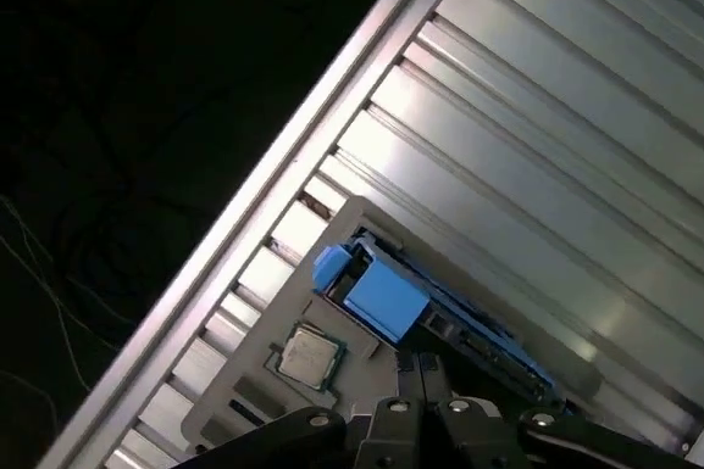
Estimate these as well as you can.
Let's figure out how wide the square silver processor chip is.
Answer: 0.036 meters
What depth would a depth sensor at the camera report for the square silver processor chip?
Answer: 0.319 meters
